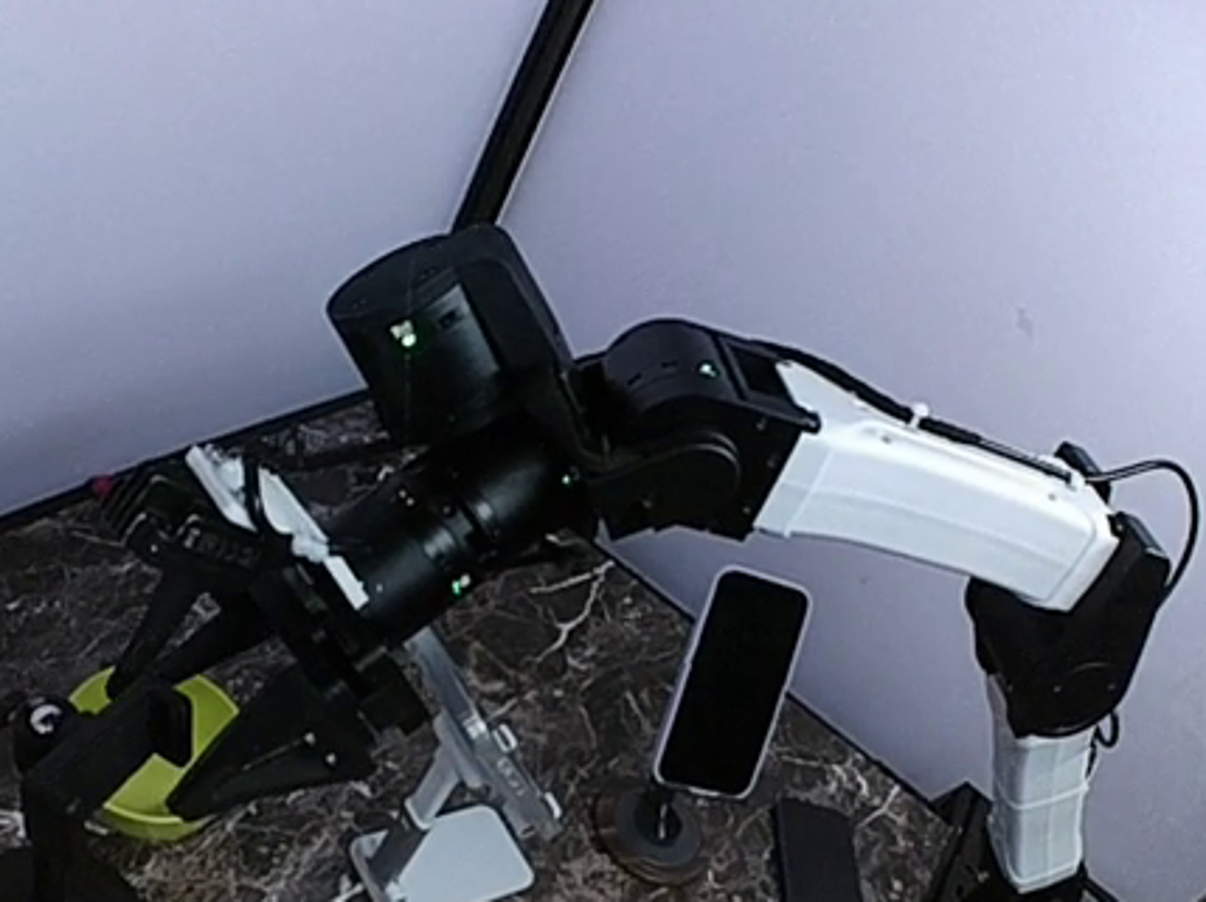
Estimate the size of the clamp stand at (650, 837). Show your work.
Real size ≈ 7.4 cm
Endpoints: (629, 793), (674, 884)
Apparent size = √((674 - 629)² + (884 - 793)²) = 102 px
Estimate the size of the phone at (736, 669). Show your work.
Real size ≈ 14.9 cm
Endpoints: (697, 792), (766, 578)
Apparent size = √((766 - 697)² + (792 - 578)²) = 225 px
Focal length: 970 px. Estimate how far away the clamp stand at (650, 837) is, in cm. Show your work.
Depth = focal length · real size / apparent size = 970 · 7.4 / 102 = 70.4 cm
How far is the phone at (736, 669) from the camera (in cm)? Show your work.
Depth = focal length · real size / apparent size = 970 · 14.9 / 225 = 64.2 cm
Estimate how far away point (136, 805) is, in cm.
51.8
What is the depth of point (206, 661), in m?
0.387
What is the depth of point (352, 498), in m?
0.833
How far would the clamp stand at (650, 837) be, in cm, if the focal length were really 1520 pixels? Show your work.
Depth = focal length · real size / apparent size = 1520 · 7.4 / 102 = 110.3 cm
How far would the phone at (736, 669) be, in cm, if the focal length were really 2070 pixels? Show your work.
Depth = focal length · real size / apparent size = 2070 · 14.9 / 225 = 137.1 cm
